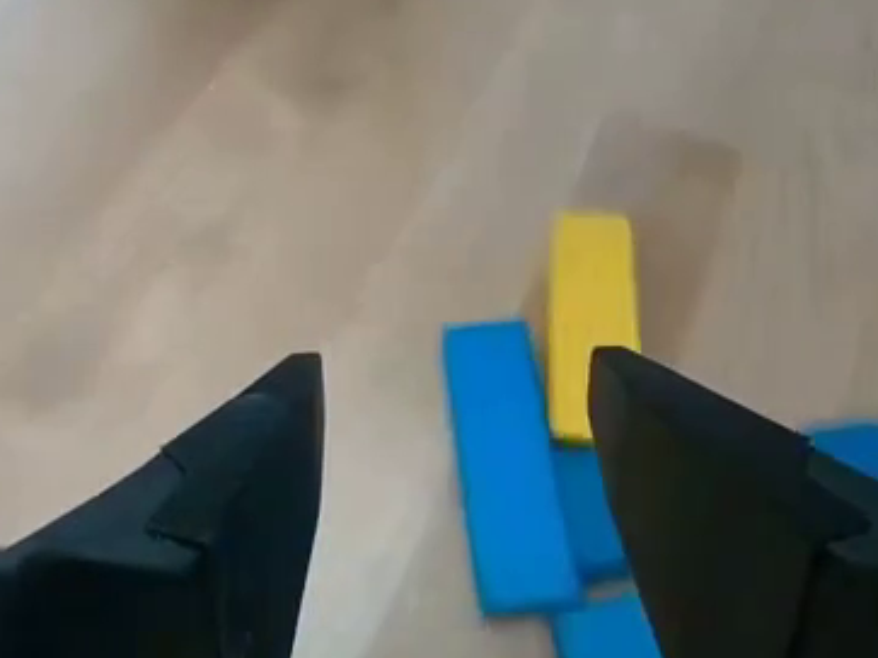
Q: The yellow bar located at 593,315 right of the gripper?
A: yes
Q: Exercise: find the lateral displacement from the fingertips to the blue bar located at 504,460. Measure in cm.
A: 2.2 centimetres right
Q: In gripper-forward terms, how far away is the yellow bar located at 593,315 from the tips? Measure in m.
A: approx. 0.108 metres
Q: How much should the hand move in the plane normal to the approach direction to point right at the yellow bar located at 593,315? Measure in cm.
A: 5.1 centimetres right, 3.5 centimetres down
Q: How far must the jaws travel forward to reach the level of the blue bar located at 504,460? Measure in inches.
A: approx. 3.0 inches
